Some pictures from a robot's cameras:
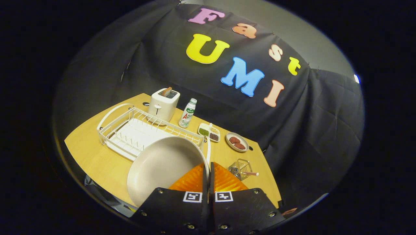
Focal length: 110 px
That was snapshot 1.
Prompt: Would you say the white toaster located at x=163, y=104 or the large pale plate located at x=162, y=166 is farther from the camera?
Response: The white toaster.

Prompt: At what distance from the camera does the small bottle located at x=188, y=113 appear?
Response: 54.6 cm.

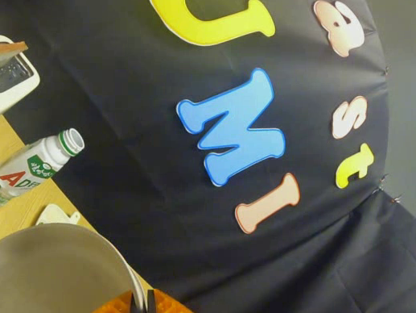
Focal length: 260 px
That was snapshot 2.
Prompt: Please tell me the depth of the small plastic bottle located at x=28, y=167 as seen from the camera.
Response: 27.4 cm.

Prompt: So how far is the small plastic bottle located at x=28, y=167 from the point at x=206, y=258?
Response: 84.6 cm.

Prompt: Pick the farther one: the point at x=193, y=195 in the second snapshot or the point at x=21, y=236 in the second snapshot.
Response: The point at x=193, y=195 in the second snapshot.

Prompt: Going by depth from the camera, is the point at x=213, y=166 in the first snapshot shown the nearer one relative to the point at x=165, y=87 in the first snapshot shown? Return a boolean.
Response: True

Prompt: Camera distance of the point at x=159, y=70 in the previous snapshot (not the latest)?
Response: 69.8 cm.

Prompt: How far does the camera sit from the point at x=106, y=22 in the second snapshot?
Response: 50.5 cm.

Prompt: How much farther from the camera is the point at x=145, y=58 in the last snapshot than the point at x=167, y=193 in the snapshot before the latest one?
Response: 52.0 cm.

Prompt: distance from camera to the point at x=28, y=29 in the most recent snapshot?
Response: 43.5 cm.

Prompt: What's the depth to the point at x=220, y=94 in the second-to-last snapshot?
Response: 85.1 cm.

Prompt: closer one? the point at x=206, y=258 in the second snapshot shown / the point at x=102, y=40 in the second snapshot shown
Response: The point at x=102, y=40 in the second snapshot shown.

